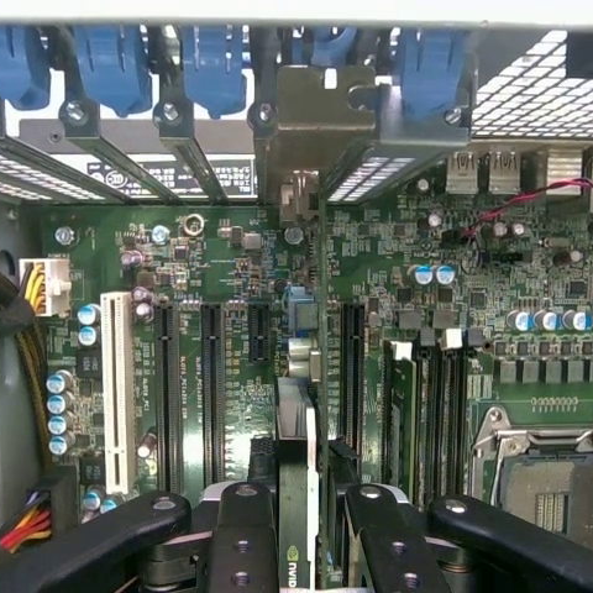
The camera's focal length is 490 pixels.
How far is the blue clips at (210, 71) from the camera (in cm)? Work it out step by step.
Physical span ≈ 1.2 cm
Edge pixels: (182, 73), (243, 70)
Span in pixels = sqrt((243 - 182)^2 + (73 - 70)^2) = 61 px
Distance from the camera = focal length * physical span / span in pixels = 490 * 1.2 / 61 = 9.6 cm
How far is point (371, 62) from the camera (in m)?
0.10
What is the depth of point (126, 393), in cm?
20.9
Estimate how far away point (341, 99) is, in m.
0.10
